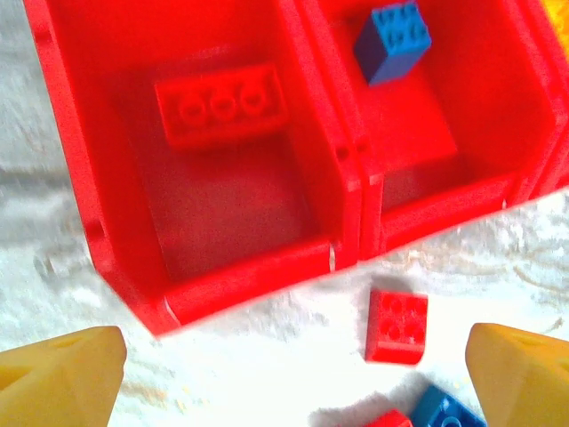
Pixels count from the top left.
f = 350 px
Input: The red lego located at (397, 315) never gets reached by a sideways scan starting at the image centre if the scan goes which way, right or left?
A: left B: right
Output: A
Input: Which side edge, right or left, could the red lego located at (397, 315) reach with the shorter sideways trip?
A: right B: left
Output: A
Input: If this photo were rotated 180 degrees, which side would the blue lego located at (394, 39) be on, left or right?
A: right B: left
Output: B
